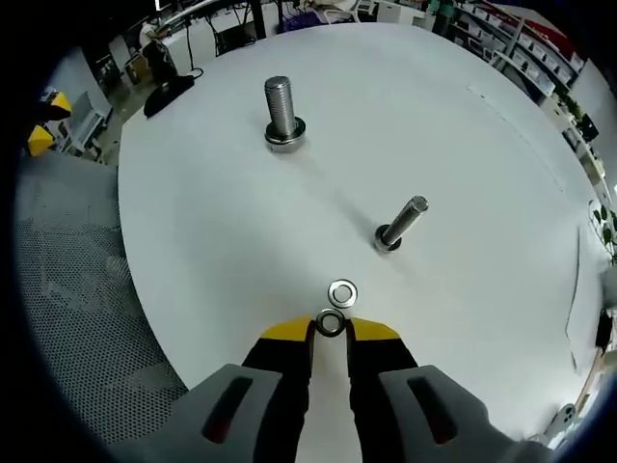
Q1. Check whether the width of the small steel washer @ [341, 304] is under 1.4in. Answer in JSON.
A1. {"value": true}

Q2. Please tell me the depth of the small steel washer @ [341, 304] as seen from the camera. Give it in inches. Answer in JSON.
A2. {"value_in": 5.0}

